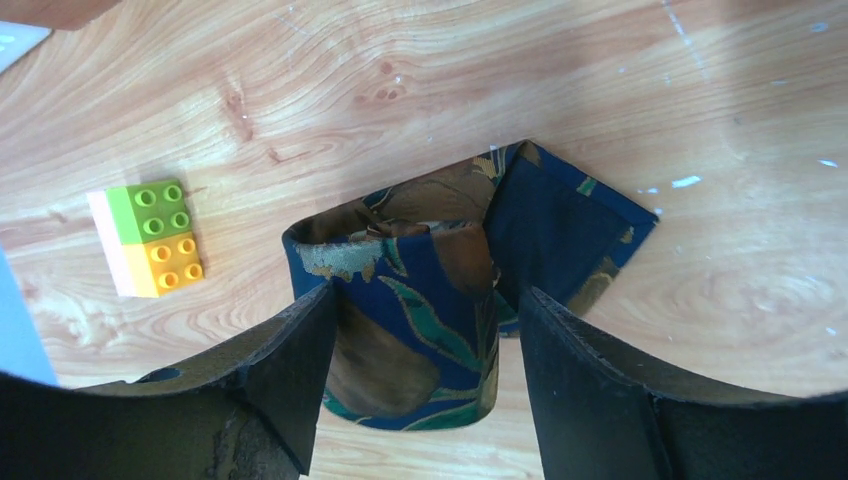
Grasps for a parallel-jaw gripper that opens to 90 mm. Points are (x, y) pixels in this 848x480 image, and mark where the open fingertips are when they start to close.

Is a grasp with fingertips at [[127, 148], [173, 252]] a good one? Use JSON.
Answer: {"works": false, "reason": "finger_hits_object"}

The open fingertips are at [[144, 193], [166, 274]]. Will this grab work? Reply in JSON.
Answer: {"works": false, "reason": "too_narrow"}

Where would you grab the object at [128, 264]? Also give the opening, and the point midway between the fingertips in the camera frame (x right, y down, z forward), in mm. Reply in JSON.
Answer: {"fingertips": [[134, 168], [176, 297]], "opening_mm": 84, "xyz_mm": [-172, -6, 268]}

